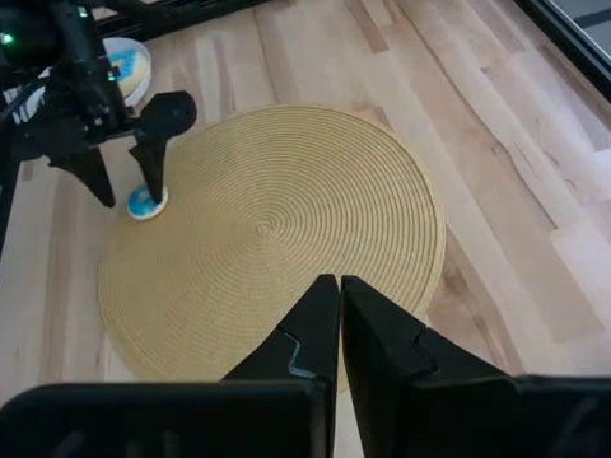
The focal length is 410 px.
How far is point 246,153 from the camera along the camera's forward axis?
0.503m

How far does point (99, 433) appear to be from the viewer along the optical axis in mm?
36

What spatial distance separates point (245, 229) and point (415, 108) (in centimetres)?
24.8

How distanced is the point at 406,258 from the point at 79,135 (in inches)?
13.03

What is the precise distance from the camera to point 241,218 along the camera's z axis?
45.5cm

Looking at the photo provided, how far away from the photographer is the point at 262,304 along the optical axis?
39.8 centimetres

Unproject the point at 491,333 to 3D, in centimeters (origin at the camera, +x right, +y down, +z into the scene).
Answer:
(15.8, 8.9, 34.9)

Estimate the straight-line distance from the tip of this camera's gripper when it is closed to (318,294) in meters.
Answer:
0.019

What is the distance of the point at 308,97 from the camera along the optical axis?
537 millimetres

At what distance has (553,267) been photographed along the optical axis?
0.367 meters

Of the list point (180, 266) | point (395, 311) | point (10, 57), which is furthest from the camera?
point (180, 266)

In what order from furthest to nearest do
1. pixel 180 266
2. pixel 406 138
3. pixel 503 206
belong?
pixel 406 138 → pixel 180 266 → pixel 503 206

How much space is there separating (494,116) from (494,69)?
8.0 centimetres

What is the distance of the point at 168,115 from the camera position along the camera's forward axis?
0.396m

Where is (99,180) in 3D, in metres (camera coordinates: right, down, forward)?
(-0.227, -0.054, 0.455)

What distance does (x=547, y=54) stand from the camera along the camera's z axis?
1.637 feet

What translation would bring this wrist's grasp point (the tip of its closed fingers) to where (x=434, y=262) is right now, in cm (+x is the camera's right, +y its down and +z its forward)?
(11.0, 1.4, 27.8)

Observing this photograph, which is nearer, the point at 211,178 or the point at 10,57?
the point at 10,57

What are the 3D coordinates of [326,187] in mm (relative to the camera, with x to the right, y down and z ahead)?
(23, -45, 455)

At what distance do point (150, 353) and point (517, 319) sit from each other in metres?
0.334

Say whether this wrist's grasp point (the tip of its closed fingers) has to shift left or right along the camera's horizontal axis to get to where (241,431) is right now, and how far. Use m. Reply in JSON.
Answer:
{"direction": "left", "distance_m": 0.016}

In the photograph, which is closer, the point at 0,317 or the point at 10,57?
the point at 10,57

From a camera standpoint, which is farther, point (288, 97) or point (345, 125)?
point (288, 97)

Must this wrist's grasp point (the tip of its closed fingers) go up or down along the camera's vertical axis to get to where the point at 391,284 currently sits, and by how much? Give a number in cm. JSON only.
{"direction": "down", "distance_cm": 3.4}

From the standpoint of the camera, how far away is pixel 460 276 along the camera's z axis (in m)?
0.379

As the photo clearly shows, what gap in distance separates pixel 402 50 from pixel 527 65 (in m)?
0.155

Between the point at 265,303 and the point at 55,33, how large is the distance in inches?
11.98
